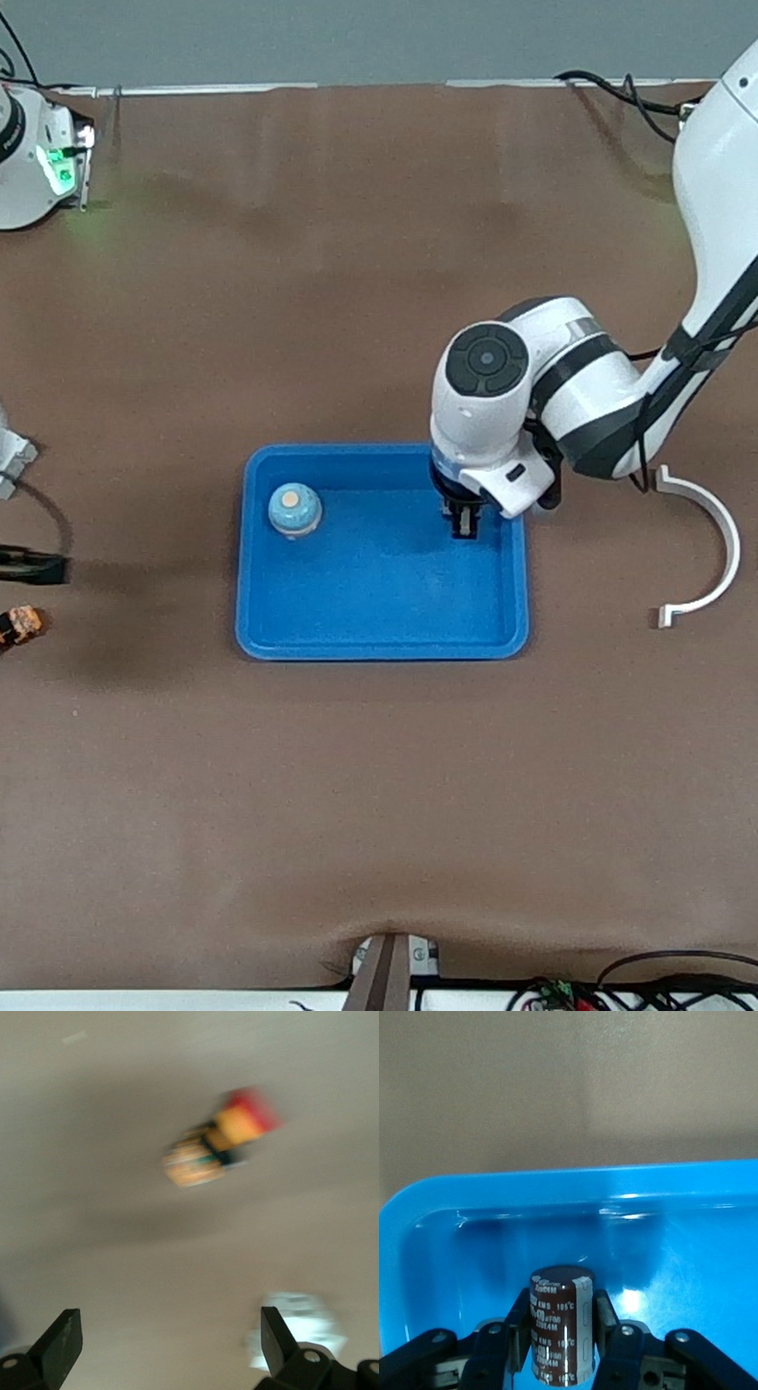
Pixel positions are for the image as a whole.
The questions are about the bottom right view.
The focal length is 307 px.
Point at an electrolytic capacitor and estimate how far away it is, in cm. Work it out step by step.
Pixel: (559, 1323)
Opposite edges: (531, 1326), (592, 1326)
Size in the image = 592 − 531 = 61 px
Actual size ≈ 2.7 cm
Depth = focal length × actual size / size in the image = 307 × 2.7 / 61 = 13.6 cm
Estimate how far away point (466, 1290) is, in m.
0.155
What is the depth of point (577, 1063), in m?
0.142
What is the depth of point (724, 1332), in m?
0.160
